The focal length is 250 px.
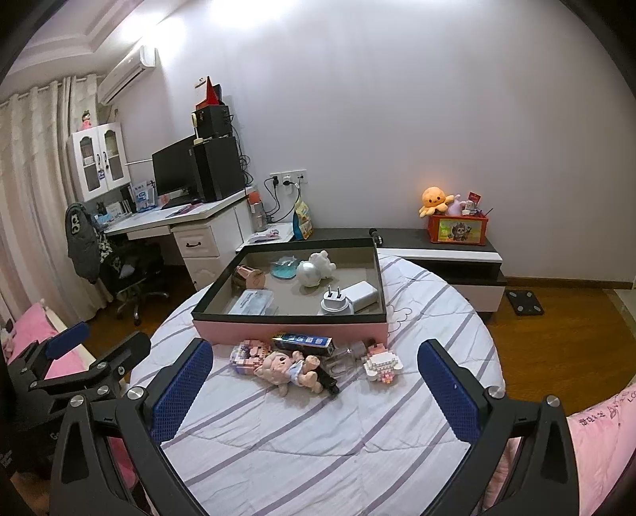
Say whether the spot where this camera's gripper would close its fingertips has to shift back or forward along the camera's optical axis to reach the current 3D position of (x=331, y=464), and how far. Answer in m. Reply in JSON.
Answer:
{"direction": "forward", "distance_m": 0.051}

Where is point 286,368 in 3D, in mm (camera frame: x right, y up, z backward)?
(-30, -107, -259)

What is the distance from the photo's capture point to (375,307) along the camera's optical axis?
1.222ft

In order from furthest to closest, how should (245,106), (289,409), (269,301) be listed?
(245,106)
(269,301)
(289,409)

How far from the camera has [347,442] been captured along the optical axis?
0.20m

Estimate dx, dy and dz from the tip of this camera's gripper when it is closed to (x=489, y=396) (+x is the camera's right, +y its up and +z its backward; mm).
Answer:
(58, -5, 71)

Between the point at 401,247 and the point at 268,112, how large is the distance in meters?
1.13

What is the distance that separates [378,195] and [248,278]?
1165 millimetres

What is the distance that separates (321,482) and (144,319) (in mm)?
1977

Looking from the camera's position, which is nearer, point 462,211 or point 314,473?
point 314,473

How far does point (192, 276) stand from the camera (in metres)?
1.38

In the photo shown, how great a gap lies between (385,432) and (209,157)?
141.7cm

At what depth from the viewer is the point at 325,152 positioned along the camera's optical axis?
4.350 feet

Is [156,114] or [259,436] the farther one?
[156,114]

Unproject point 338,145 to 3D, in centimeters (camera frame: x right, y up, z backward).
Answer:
(14.2, 73.8, -128.4)

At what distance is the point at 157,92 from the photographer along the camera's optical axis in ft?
4.27

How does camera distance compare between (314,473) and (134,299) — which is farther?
(134,299)

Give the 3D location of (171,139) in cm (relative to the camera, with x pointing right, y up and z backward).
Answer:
(-113.8, 106.5, -151.2)

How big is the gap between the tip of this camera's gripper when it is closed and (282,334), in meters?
0.19

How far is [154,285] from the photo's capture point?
1817 mm

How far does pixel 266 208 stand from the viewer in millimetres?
1603

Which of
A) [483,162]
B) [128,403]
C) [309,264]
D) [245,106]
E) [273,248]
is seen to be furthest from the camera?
[245,106]

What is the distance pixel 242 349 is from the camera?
310 millimetres

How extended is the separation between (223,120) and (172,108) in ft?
2.28

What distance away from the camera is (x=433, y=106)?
1004 millimetres

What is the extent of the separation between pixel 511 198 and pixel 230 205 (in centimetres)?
173.3

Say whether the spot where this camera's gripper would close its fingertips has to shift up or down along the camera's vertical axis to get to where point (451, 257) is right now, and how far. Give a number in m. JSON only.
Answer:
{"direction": "up", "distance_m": 0.110}
